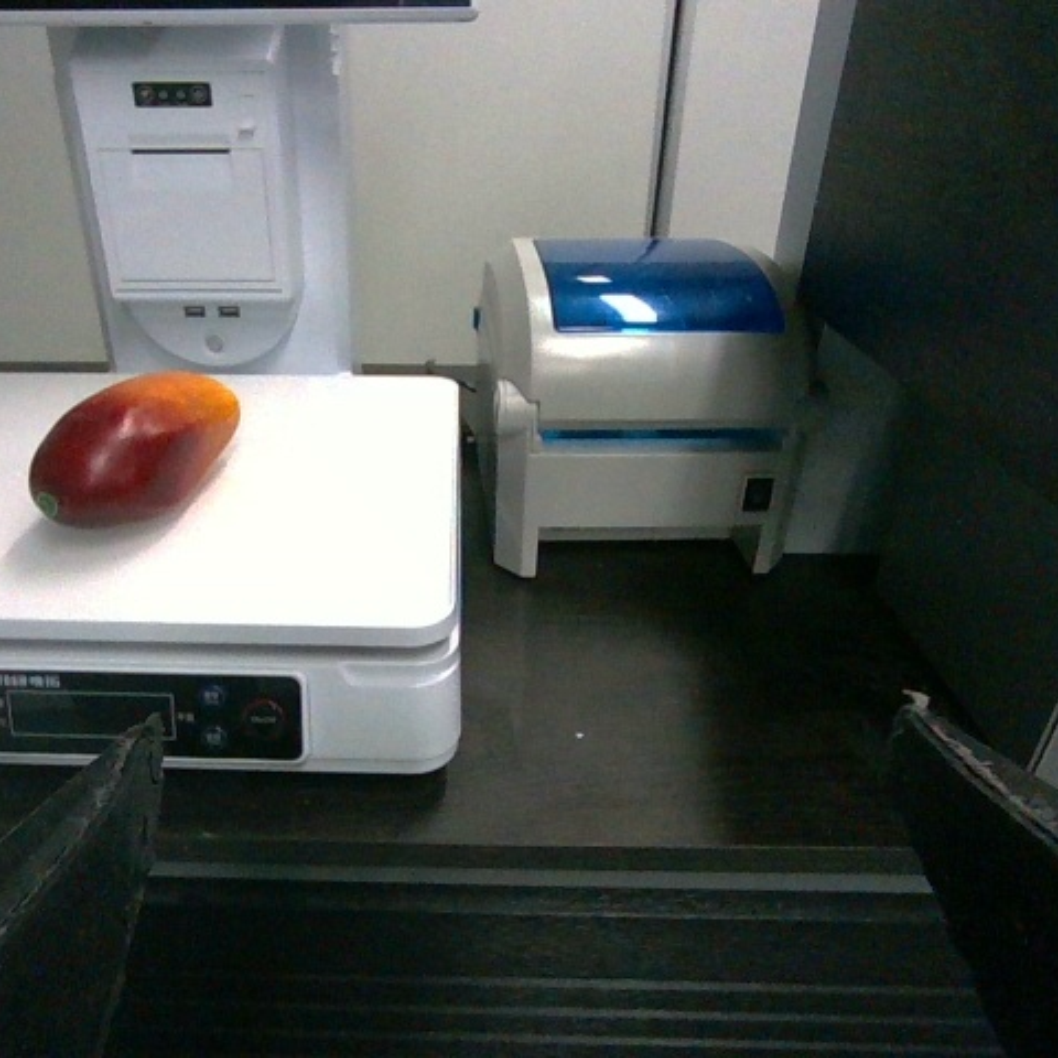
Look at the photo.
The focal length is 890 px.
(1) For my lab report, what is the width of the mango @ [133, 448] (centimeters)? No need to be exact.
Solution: Best guess: 7cm.
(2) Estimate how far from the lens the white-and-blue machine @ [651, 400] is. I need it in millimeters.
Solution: The white-and-blue machine @ [651, 400] sits about 481mm away.
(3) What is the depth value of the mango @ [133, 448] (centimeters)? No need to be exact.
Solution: I'd estimate 38cm.
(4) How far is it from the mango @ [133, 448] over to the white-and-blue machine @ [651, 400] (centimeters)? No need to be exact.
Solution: That's roughly 27cm.
